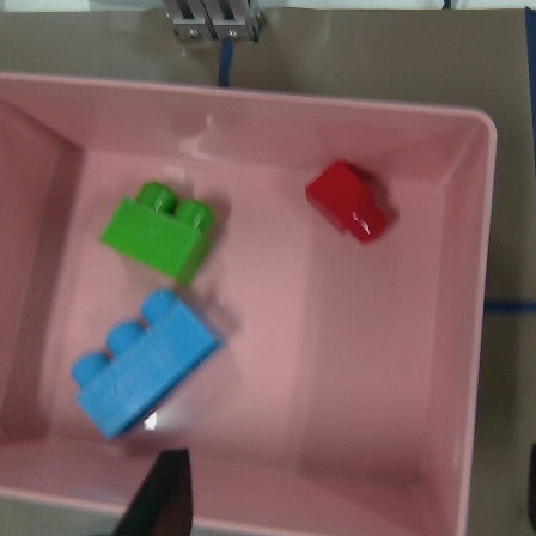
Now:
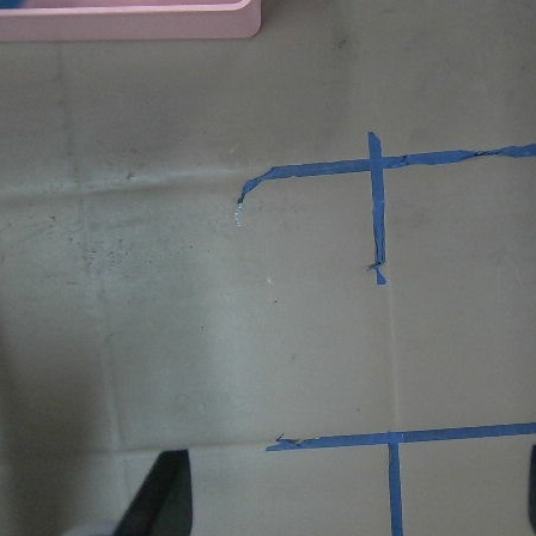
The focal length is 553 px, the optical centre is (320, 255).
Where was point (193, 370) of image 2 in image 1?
out of view
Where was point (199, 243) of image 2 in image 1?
out of view
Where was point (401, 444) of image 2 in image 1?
out of view
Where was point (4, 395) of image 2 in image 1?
out of view
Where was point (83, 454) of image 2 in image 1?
out of view
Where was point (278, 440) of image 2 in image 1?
out of view
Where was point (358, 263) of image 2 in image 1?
out of view
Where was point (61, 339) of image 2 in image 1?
out of view
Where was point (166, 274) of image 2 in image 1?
out of view
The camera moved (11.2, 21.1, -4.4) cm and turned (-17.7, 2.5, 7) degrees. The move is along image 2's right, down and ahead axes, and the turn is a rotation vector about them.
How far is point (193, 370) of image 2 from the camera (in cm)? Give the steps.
Match in image 1: out of view, so can't triangulate
Estimated depth ≈ 49.0 cm
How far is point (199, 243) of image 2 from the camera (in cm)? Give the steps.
Match in image 1: out of view, so can't triangulate
Estimated depth ≈ 47.6 cm
